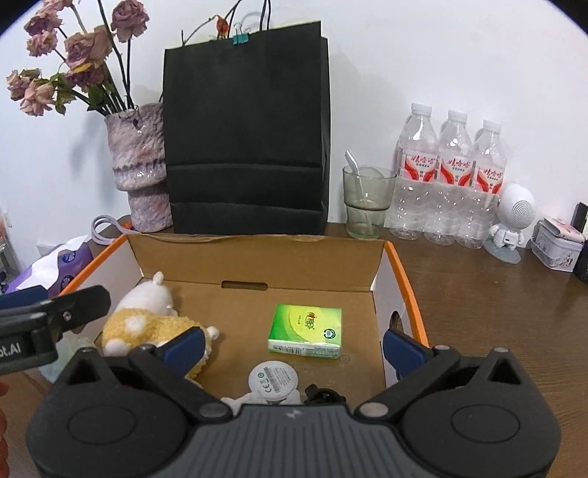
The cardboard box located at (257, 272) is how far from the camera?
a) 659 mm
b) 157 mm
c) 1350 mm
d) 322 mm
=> d) 322 mm
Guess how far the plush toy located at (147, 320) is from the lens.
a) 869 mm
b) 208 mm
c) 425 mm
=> b) 208 mm
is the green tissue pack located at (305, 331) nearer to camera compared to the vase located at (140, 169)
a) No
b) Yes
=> b) Yes
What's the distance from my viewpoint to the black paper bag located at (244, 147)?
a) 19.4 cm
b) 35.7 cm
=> b) 35.7 cm
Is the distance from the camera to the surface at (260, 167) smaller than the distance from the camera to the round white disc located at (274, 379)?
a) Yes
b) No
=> b) No
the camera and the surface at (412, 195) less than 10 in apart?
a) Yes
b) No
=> b) No
